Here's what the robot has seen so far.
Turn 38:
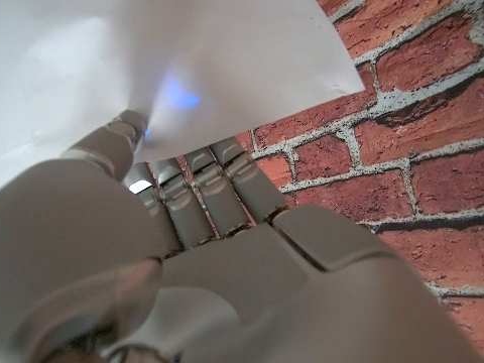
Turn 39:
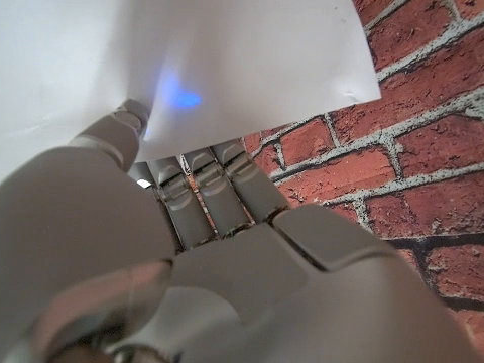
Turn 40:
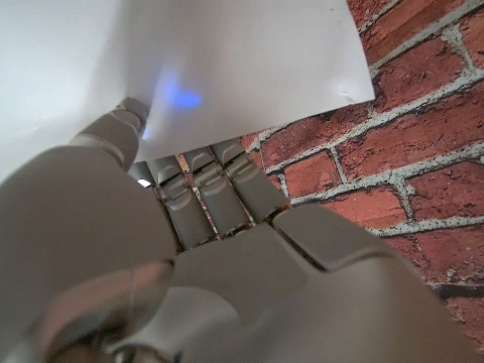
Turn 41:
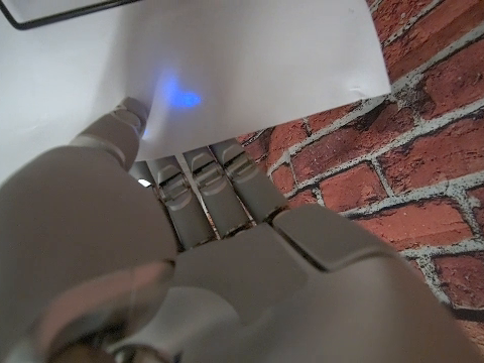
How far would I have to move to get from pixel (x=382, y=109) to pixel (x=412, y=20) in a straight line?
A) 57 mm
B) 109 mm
B) 109 mm
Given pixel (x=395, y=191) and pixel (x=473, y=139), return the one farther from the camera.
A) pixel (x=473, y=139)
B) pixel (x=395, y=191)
B) pixel (x=395, y=191)
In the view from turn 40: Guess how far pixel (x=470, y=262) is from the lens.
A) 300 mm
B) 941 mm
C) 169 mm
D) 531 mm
A) 300 mm
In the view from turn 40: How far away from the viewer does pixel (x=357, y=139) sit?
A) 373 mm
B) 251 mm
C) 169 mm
A) 373 mm
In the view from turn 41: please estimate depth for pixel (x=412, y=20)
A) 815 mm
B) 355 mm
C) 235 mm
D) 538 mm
B) 355 mm
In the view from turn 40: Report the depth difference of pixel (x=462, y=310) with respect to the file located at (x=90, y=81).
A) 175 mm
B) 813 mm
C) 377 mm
A) 175 mm
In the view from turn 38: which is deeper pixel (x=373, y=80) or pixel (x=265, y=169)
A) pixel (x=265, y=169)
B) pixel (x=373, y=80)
A) pixel (x=265, y=169)
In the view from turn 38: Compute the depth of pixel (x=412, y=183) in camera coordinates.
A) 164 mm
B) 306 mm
B) 306 mm
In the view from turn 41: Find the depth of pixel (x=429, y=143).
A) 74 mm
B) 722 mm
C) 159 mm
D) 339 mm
D) 339 mm
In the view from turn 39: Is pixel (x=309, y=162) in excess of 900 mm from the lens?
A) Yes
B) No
B) No
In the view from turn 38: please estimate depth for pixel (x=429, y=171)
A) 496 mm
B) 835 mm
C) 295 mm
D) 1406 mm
C) 295 mm
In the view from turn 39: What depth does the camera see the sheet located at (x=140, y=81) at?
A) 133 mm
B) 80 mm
A) 133 mm
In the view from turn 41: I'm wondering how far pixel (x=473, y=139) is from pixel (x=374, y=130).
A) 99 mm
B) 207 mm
A) 99 mm
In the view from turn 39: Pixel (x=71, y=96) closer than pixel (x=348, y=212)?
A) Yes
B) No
A) Yes
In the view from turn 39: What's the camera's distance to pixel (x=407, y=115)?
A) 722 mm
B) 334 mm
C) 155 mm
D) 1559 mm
B) 334 mm
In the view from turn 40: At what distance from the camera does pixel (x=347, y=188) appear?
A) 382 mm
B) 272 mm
A) 382 mm
